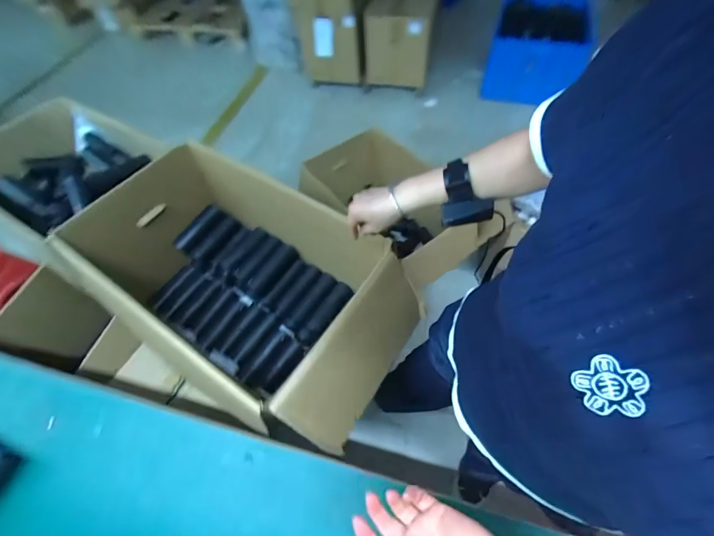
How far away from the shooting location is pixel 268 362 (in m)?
0.89

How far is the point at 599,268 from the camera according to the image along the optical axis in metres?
0.21

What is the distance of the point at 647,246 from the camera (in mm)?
188

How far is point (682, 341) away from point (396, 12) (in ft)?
8.01

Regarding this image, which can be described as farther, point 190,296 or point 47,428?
point 190,296

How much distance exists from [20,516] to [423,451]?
992 mm

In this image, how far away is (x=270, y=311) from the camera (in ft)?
3.15

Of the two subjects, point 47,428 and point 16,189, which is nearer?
point 47,428

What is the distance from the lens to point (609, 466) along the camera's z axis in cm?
19.9

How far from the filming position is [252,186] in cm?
79.9

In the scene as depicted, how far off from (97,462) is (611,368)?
730 mm

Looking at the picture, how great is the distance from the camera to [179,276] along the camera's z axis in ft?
3.29

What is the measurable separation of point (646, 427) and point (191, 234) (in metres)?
1.03

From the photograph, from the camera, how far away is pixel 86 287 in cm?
77.6

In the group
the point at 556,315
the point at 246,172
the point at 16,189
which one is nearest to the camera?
the point at 556,315

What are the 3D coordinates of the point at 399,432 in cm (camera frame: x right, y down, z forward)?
(14.9, 57.0, 114.7)

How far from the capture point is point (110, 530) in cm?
51.0

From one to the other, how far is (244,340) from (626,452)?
0.89 metres

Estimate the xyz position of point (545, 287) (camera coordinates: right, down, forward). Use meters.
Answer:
(0.131, 0.014, 0.230)

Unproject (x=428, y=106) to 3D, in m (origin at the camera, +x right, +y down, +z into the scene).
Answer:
(0.509, -1.142, 2.346)

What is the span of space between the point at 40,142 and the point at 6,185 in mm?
170

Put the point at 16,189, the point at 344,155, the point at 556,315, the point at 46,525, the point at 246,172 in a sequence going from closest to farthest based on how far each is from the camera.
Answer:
the point at 556,315, the point at 46,525, the point at 246,172, the point at 16,189, the point at 344,155

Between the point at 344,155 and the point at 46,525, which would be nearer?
the point at 46,525
